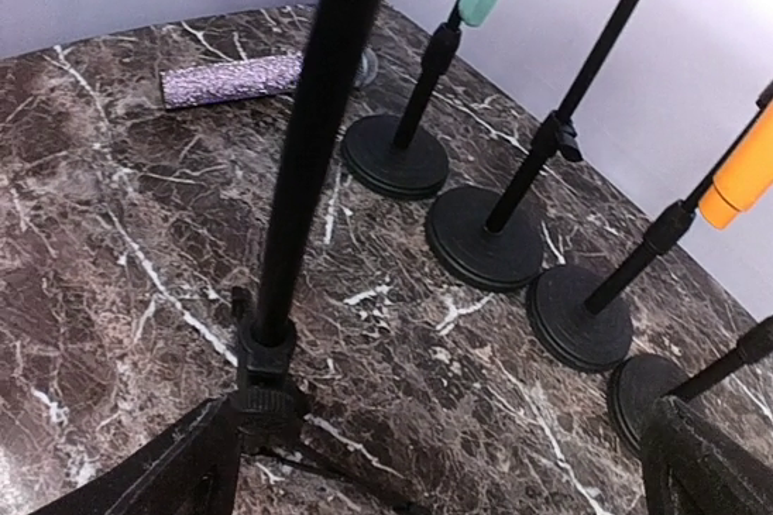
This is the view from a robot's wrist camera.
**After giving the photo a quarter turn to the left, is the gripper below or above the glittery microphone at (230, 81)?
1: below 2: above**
2: above

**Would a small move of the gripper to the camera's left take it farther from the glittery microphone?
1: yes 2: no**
2: no

